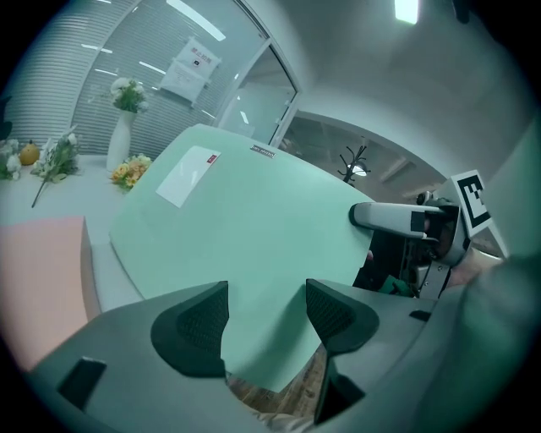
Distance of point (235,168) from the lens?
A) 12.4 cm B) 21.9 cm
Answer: A)
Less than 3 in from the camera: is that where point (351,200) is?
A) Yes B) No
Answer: B)
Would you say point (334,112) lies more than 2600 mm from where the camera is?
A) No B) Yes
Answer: A)
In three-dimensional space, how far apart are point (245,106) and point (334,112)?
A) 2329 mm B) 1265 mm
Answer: B)
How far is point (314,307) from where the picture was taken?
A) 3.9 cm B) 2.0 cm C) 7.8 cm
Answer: C)
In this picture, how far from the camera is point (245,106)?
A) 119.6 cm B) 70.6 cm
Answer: A)
